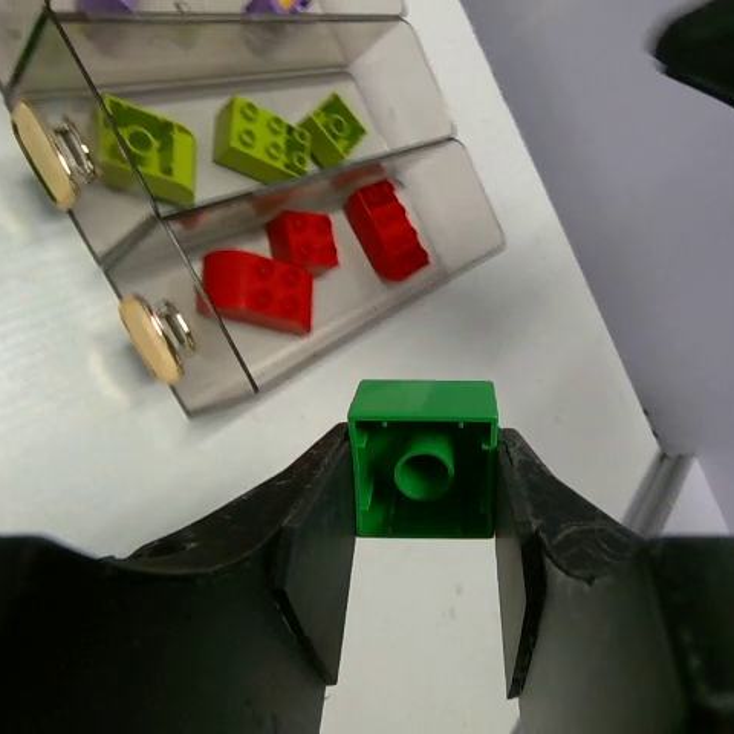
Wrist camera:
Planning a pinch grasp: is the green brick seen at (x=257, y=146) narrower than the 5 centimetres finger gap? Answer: yes
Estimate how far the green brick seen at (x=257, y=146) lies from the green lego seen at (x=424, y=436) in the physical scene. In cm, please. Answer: 25 centimetres
